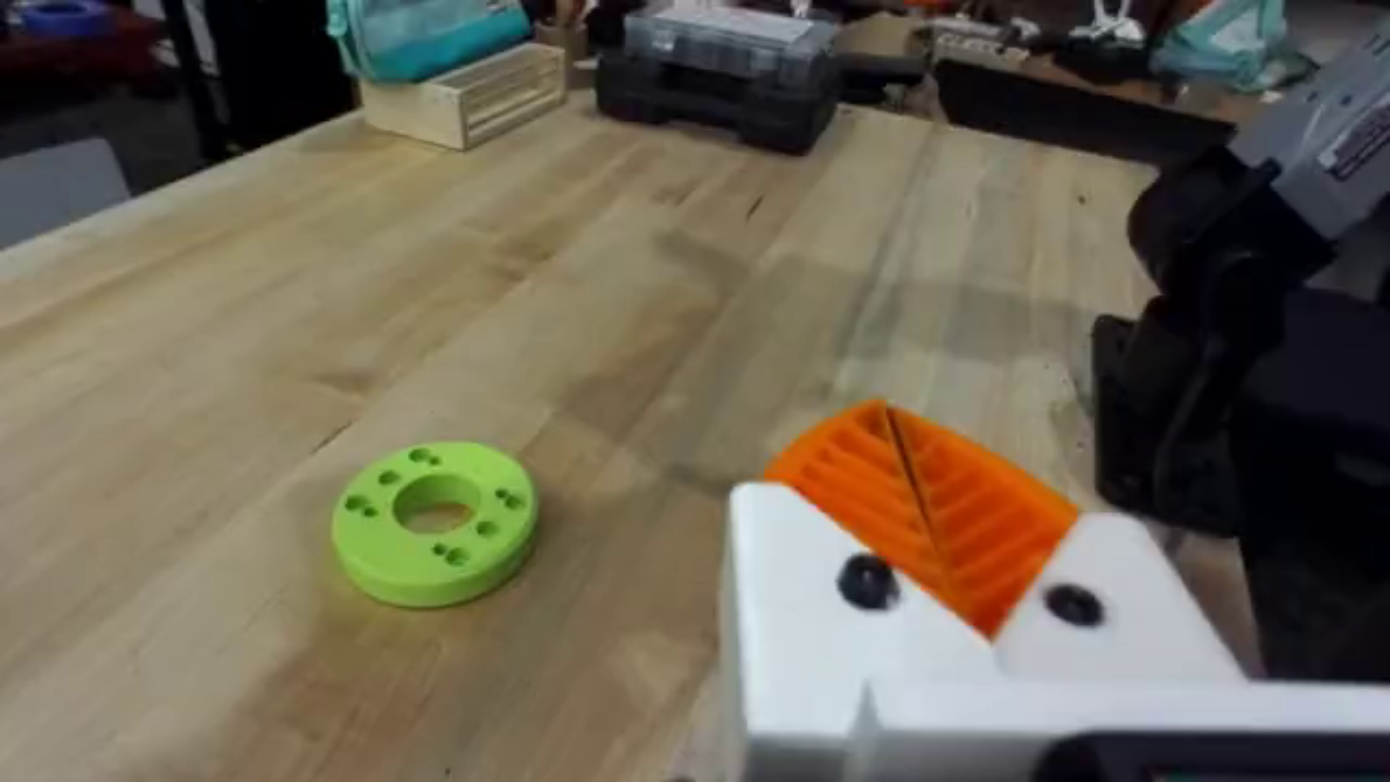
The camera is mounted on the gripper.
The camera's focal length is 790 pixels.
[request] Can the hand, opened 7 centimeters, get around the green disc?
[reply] No
